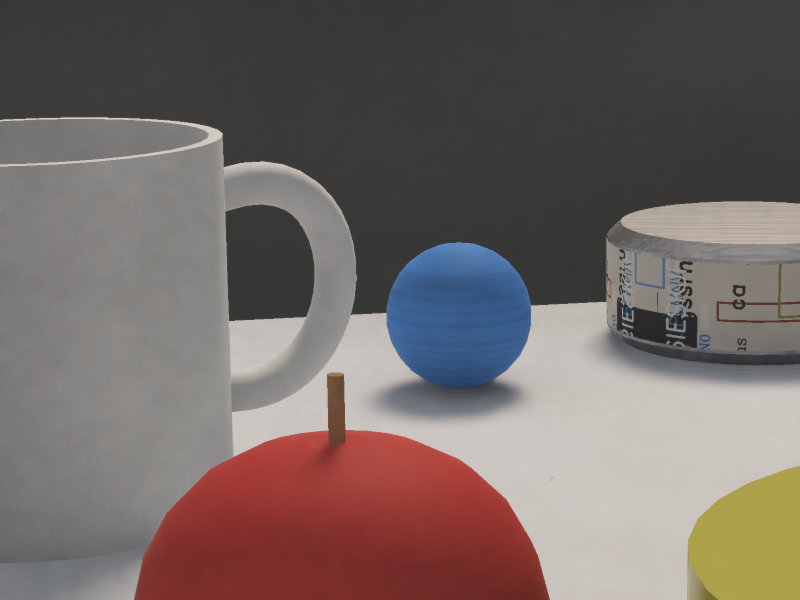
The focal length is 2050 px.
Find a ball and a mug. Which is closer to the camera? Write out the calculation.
Ball: at (458, 315), depth: about 54.2 cm
Mug: at (133, 323), depth: about 42.4 cm
Depths: 42.4 < 54.2
Closer: mug
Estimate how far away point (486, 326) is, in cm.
54.4
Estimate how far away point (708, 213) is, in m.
0.630
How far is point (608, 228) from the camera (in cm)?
97.1
